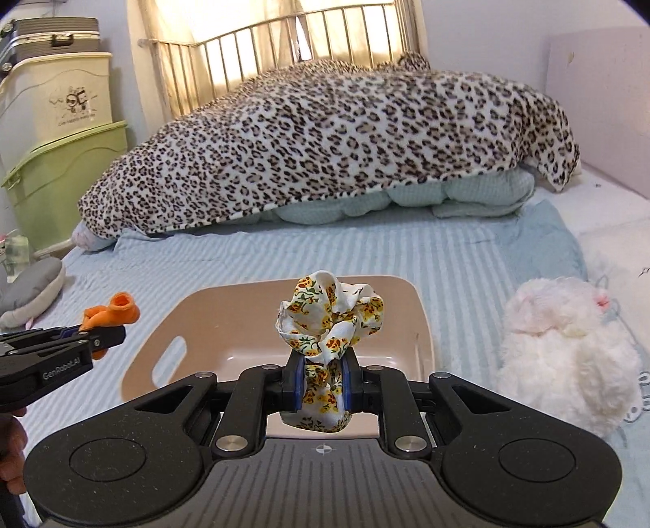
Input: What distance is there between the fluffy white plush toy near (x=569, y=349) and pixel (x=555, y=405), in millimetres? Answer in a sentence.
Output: The distance of the fluffy white plush toy near (x=569, y=349) from pixel (x=555, y=405) is about 59mm.
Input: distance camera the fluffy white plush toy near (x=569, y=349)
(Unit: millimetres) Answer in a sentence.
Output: From the viewpoint of this photo, the fluffy white plush toy near (x=569, y=349) is 218mm away.
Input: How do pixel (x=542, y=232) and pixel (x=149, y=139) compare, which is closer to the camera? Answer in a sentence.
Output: Of the two, pixel (x=542, y=232) and pixel (x=149, y=139), the one nearest the camera is pixel (x=542, y=232).
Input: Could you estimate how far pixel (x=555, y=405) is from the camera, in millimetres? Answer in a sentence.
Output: Pixel (x=555, y=405) has a depth from the camera of 196mm.
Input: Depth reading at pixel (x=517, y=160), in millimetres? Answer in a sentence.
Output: The depth of pixel (x=517, y=160) is 559mm.
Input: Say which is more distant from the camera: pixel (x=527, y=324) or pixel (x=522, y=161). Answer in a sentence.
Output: Between pixel (x=522, y=161) and pixel (x=527, y=324), the one that lies farther from the camera is pixel (x=522, y=161).
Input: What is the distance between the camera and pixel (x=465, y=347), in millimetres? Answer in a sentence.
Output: The camera is separated from pixel (x=465, y=347) by 361mm.
